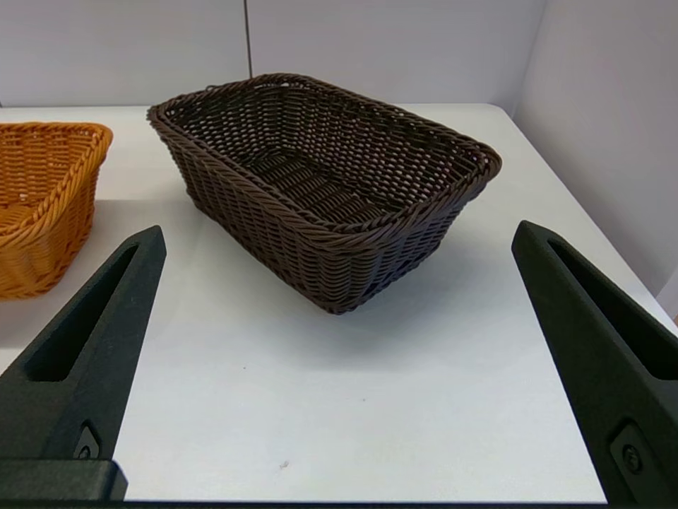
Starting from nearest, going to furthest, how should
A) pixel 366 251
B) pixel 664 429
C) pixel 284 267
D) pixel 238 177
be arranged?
pixel 664 429 → pixel 366 251 → pixel 238 177 → pixel 284 267

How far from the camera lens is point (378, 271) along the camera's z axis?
13.23 inches

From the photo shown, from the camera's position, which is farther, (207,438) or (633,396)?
(207,438)

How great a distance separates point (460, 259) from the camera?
410mm

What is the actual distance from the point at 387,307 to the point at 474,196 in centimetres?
10.6

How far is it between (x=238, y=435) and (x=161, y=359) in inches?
3.35

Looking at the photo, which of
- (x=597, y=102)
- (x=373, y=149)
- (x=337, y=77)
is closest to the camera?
(x=373, y=149)

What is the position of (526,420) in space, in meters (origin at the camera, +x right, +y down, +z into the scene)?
(0.115, 0.103, 0.293)

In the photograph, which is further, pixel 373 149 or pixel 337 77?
pixel 337 77

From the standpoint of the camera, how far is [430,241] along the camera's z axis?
0.38 meters

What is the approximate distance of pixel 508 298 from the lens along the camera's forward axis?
1.229ft

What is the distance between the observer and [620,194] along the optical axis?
1.527 ft

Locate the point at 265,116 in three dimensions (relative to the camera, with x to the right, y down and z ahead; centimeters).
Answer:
(-8.4, -15.5, 51.0)

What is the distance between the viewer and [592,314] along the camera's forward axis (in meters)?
0.09

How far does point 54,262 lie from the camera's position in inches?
13.77

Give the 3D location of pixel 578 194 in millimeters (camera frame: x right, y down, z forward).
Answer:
(266, -67, 536)

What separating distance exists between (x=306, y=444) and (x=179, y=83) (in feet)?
1.85

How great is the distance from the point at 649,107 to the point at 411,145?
210mm

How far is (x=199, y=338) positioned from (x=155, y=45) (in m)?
0.47

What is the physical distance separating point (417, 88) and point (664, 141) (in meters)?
0.34

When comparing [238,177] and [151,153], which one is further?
[151,153]

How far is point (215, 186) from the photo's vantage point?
0.39 metres

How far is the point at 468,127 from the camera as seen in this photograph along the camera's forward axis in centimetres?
62.0
